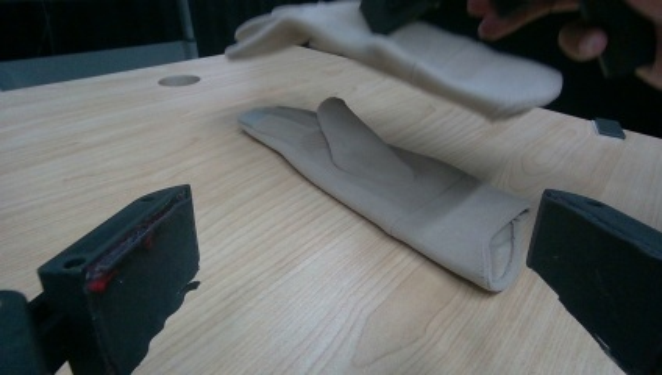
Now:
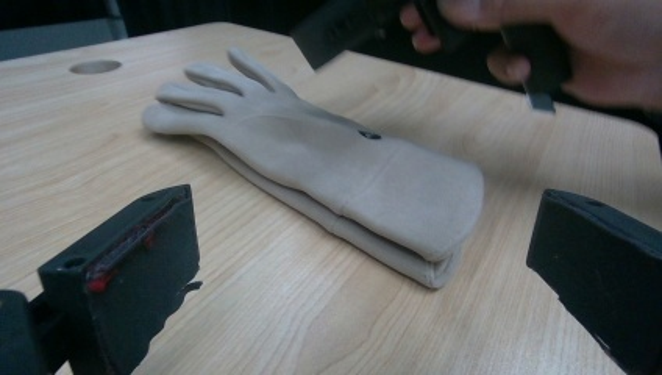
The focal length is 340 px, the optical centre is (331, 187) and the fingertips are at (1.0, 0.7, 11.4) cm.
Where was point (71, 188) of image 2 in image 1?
[160, 180]
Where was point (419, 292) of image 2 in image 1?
[475, 297]
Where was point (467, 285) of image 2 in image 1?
[524, 297]
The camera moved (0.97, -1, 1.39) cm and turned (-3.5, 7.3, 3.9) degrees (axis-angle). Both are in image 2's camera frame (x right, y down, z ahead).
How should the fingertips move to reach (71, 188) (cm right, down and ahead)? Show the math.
In image 1: (160, 180)
Lens distortion: small, but there's too little parallax to triangulate reliably
Depth by eye ≈ 20.5 cm
Right of the camera ≈ -15.9 cm
Down from the camera ≈ 0.0 cm
Offset = (right, down, depth) - fingertips = (-15.9, 0.0, 20.5) - (1.0, 0.7, 11.4) = (-16.9, -0.7, 9.1) cm
Is that point where the fingertips would close? no
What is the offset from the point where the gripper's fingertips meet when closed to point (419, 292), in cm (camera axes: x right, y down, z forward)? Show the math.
In image 1: (475, 297)
Lens distortion: small
Without the rotation = (475, 297) rotated by (3.5, -7.3, -3.9) degrees = (430, 262)
Disparity in y = 262 - 292 = -30 px
Pixels from centre = 262 - 187 = 75 px
Depth = (focal length × move down - pixels from centre × move ahead) / disparity = (340 × (-1) - 75 × 1.39) / (-30) = (-340 - 104.25) / (-30) = -444.25 / (-30) = 14.8 cm
Right of the camera = (x - centre x) × depth / focal length = (419 - 331) × 14.8 / 340 = 3.8 cm
Down from the camera = (y - centre y) × depth / focal length = (292 - 187) × 14.8 / 340 = 4.6 cm
Offset = (right, down, depth) - fingertips = (3.8, 4.6, 14.8) - (1.0, 0.7, 11.4) = (2.8, 3.9, 3.4) cm
Is that point where the fingertips would close? no
